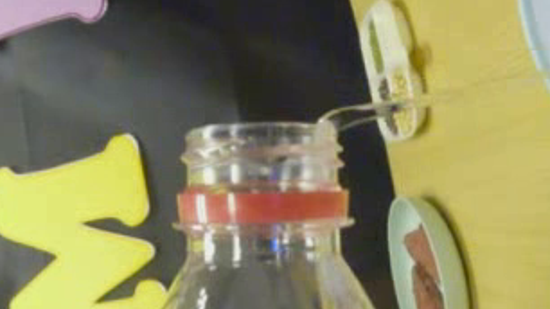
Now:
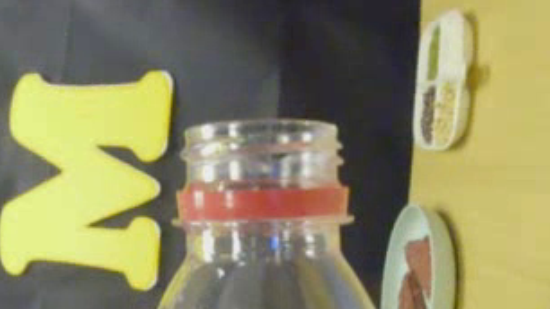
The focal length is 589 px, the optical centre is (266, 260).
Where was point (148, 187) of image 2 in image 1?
[142, 250]
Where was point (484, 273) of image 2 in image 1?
[484, 244]
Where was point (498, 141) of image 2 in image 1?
[458, 113]
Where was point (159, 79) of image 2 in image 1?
[123, 143]
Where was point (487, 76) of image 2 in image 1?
[430, 54]
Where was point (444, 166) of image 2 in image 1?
[417, 152]
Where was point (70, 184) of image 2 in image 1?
[67, 265]
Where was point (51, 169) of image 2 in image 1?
[45, 257]
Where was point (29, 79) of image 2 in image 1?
out of view
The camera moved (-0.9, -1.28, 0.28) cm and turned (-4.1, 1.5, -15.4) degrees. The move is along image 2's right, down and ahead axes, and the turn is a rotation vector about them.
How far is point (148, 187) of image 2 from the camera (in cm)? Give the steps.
Match in image 1: (142, 250)
Lens distortion: too large to triangulate
Depth by eye ≈ 84.9 cm
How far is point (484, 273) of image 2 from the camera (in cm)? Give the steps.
Match in image 1: (484, 244)
Lens distortion: too large to triangulate
Depth by eye ≈ 50.5 cm
